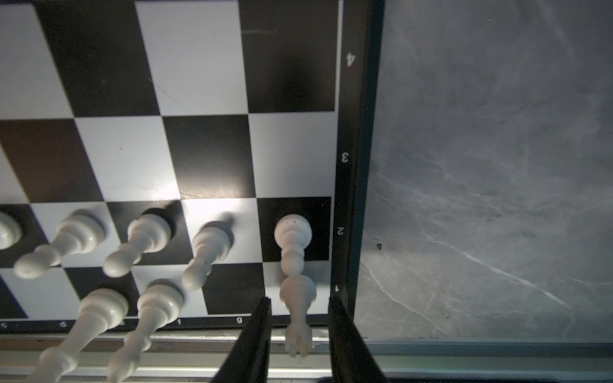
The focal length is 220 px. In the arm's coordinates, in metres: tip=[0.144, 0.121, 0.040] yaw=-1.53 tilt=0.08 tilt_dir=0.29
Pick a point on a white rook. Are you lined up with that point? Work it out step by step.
White rook: at (298, 328)
Spot straight below the gripper: (297, 308)
Gap right in the image ~ 0.001 m
Gap up in the image ~ 0.002 m
Image right, in the arm's axes = (cos(yaw), sin(yaw)) = (cos(-1.53), sin(-1.53)) = (0.041, -0.999)
Image up, in the arm's axes = (-sin(yaw), cos(yaw)) = (0.999, 0.041)
Move = gap right * image right + gap up * image up = 0.001 * (0.041, -0.999) + 0.002 * (0.999, 0.041) = (0.002, -0.001) m
Goal = tip + move = (0.144, 0.121) + (0.002, -0.001) = (0.146, 0.120) m
Distance to move = sqrt(0.002**2 + (-0.001)**2) = 0.002 m
Lined up (within 0.02 m)? 0.002 < 0.02, so yes
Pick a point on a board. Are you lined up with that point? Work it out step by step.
Board: at (356, 166)
Spot straight below the gripper: (297, 308)
Gap right in the image ~ 0.024 m
Gap up in the image ~ 0.057 m
Image right, in the arm's axes = (cos(yaw), sin(yaw)) = (cos(-1.53), sin(-1.53)) = (0.041, -0.999)
Image up, in the arm's axes = (-sin(yaw), cos(yaw)) = (0.999, 0.041)
Move = gap right * image right + gap up * image up = 0.024 * (0.041, -0.999) + 0.057 * (0.999, 0.041) = (0.058, -0.022) m
Goal = tip + move = (0.144, 0.121) + (0.058, -0.022) = (0.202, 0.099) m
Distance to move = sqrt(0.058**2 + (-0.022)**2) = 0.062 m
Lined up (within 0.02 m)? 0.062 >= 0.02, so no
